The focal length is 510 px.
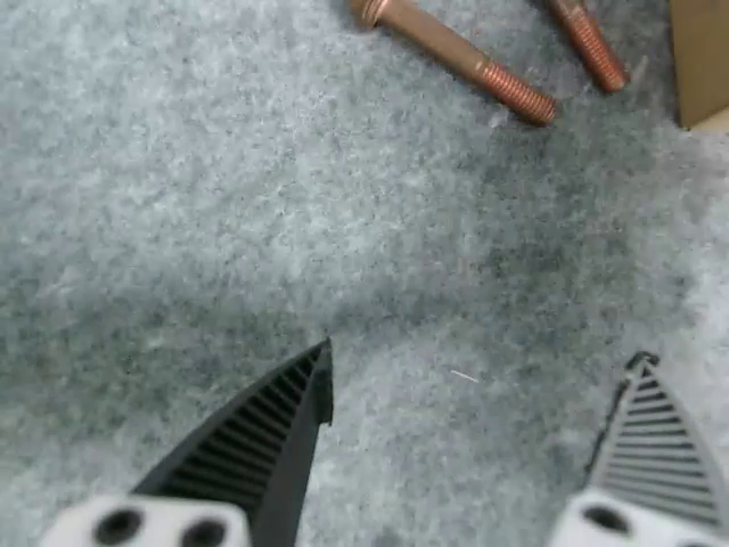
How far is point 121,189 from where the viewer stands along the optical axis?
168 mm

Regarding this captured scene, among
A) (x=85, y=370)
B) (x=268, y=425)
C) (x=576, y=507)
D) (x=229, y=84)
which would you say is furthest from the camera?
(x=229, y=84)

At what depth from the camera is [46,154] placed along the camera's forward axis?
0.169 meters

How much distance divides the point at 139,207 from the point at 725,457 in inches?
8.16

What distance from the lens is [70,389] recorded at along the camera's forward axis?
0.513 ft

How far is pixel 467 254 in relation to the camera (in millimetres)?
172

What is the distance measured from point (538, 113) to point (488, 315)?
0.071 metres

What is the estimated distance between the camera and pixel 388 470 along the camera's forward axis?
159 mm

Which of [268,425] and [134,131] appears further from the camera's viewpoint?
[134,131]

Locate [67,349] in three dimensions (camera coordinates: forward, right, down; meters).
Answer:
(0.158, -0.091, 0.024)

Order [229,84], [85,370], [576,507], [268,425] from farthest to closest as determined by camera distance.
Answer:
[229,84], [85,370], [268,425], [576,507]

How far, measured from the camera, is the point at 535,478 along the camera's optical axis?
161 millimetres

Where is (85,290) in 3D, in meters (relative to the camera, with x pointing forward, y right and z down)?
(0.162, -0.088, 0.006)

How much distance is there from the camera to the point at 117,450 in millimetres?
154

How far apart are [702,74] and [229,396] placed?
7.47 inches

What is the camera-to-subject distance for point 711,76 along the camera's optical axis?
6.71 inches

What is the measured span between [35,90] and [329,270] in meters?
0.117

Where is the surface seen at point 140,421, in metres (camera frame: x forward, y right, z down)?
(0.156, -0.068, 0.045)

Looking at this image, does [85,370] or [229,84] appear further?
[229,84]

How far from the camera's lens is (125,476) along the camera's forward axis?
153mm

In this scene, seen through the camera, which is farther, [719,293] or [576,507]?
[719,293]

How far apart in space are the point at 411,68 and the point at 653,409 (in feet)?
0.442

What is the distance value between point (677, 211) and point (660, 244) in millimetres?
14
